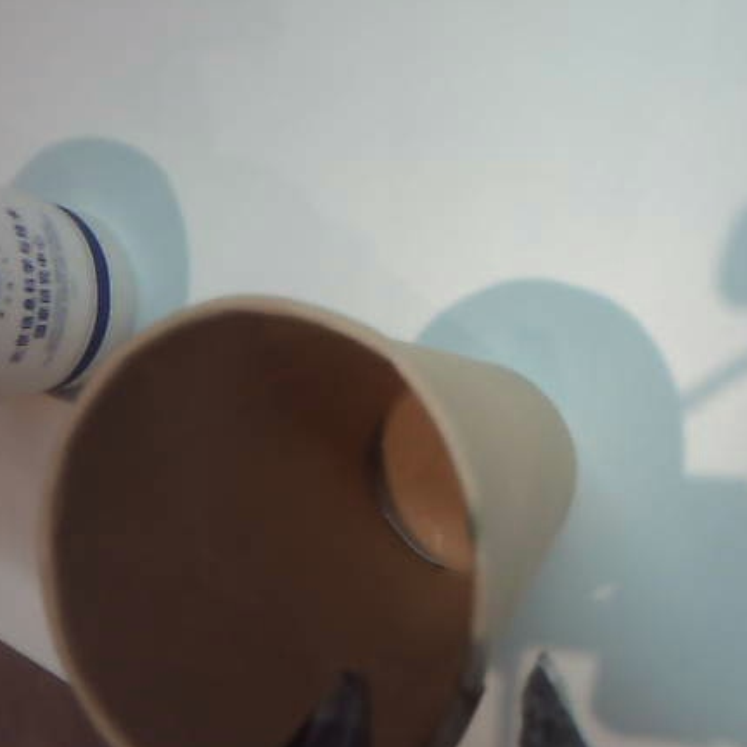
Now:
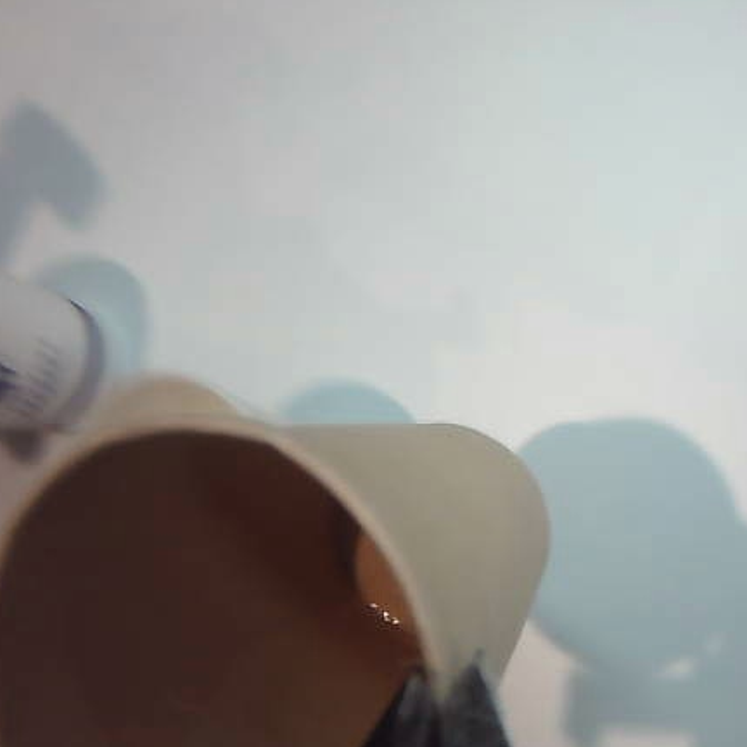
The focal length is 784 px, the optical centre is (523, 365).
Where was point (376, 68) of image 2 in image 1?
out of view
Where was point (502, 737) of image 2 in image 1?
on the gripper
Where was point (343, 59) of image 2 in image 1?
out of view
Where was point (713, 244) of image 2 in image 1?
out of view
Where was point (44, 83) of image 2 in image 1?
out of view
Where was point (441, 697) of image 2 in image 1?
on the gripper
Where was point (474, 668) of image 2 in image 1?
on the gripper
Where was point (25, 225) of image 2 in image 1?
out of view
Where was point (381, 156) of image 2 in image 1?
out of view
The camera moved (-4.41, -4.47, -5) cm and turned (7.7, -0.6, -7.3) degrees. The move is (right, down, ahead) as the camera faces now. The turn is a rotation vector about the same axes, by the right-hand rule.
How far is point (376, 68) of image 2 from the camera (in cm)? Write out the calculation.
Match in image 1: out of view, so can't triangulate
Depth ≈ 30.1 cm
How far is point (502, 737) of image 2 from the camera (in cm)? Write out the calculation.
Match in image 1: it moves with the camera, so can't triangulate
Depth ≈ 8.3 cm
